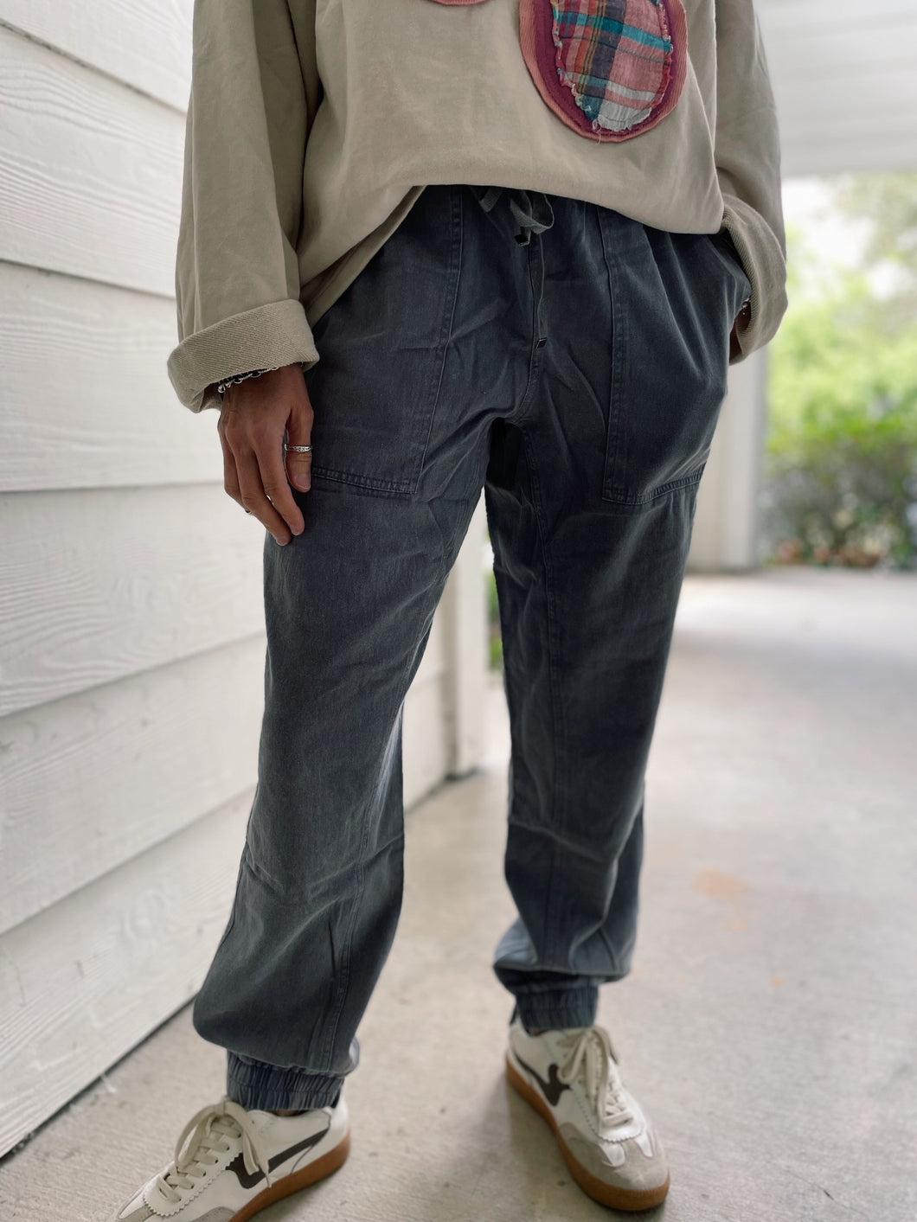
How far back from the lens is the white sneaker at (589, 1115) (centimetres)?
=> 138.1 centimetres
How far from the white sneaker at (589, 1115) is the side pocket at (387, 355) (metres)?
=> 0.784 metres
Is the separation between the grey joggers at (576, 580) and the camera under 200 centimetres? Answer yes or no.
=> yes
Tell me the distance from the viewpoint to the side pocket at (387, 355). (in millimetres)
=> 1120 millimetres
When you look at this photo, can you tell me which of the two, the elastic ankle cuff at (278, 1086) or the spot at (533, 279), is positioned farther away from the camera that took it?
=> the elastic ankle cuff at (278, 1086)
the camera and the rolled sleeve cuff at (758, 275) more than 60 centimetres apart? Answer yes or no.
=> yes
